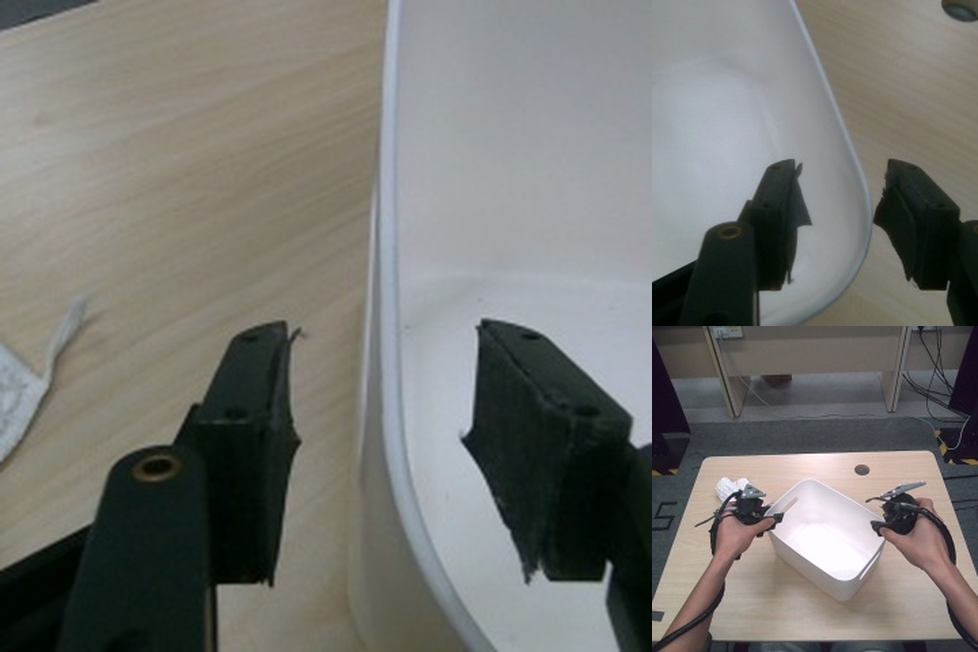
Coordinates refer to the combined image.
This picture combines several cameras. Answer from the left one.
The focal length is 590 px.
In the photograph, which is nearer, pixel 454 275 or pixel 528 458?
pixel 528 458

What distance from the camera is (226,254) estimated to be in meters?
0.267

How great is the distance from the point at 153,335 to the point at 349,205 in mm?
111

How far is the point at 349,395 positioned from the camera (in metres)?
0.233

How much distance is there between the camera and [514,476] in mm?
85

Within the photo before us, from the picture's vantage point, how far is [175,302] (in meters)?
0.252

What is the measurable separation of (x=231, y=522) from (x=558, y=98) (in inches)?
8.22

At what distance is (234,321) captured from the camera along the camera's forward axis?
249 millimetres

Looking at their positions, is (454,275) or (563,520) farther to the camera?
(454,275)

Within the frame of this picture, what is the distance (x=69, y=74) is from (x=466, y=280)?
0.246 metres

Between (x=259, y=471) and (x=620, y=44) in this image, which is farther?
(x=620, y=44)

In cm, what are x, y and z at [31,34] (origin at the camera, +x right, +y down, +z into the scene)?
(-17.2, -17.0, 34.4)

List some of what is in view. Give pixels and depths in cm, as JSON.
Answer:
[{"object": "bin wall", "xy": [645, 205], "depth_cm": 24.2}]

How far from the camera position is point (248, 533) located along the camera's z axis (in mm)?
75

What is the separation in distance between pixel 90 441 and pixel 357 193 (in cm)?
16.4

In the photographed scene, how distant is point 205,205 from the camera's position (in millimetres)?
281

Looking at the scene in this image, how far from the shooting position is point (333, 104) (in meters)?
0.324

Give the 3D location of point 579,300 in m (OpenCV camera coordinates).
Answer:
(0.108, -0.011, 0.249)
